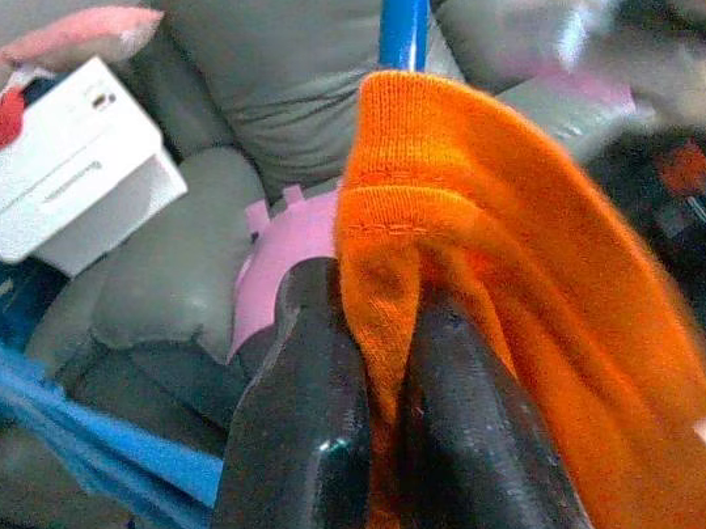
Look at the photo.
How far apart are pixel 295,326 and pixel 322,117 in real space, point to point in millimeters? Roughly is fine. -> That's roughly 1099 mm.
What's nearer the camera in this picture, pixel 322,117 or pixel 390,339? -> That would be pixel 390,339.
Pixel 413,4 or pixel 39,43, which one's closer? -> Pixel 413,4, I think.
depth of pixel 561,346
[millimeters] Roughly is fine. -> 91 mm, roughly.
